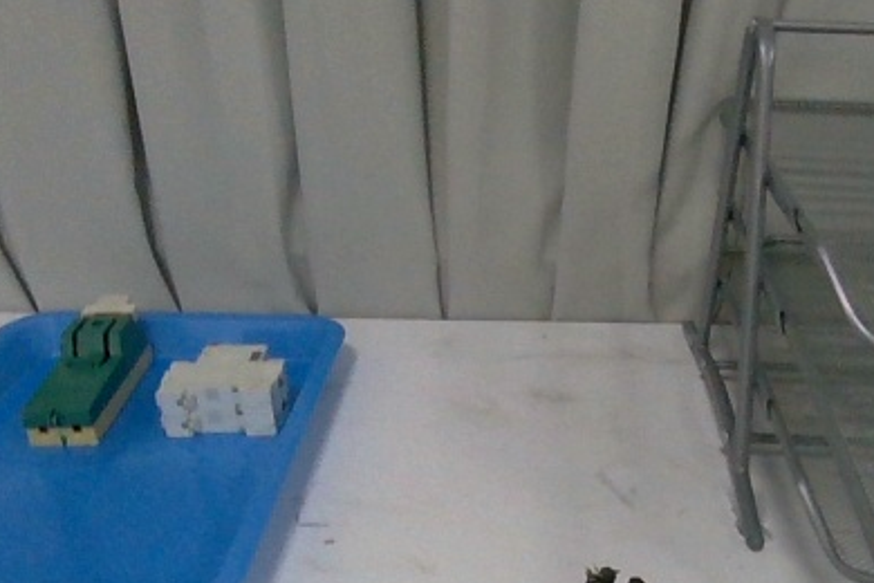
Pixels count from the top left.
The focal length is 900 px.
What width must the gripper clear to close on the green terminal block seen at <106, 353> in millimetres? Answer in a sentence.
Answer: The real-world width of the green terminal block seen at <106, 353> is close to 53 mm.
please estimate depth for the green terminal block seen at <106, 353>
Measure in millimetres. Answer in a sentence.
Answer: The z-distance from the camera to the green terminal block seen at <106, 353> is 608 mm.
